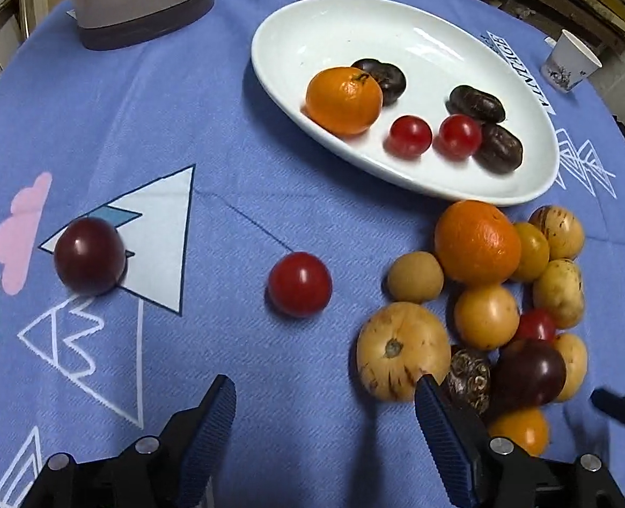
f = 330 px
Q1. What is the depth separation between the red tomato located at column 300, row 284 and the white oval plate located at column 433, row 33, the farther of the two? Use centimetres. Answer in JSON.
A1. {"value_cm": 13.1}

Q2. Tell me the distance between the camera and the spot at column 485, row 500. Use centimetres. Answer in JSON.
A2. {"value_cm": 5.3}

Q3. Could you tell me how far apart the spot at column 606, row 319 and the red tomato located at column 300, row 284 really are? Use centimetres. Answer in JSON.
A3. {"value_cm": 26.9}

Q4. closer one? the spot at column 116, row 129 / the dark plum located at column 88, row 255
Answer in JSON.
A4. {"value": "dark plum located at column 88, row 255"}

